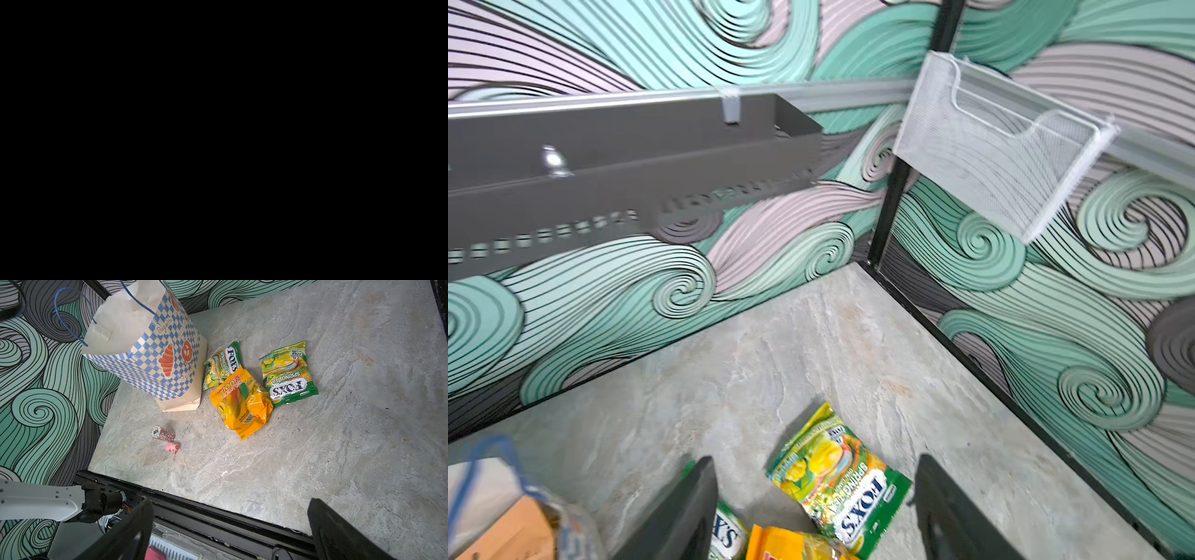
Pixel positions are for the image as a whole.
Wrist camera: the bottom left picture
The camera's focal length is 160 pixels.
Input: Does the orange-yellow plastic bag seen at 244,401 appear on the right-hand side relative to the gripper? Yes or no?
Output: Yes.
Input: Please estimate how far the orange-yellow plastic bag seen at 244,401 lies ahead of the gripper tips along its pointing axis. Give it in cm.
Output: 32.9 cm.
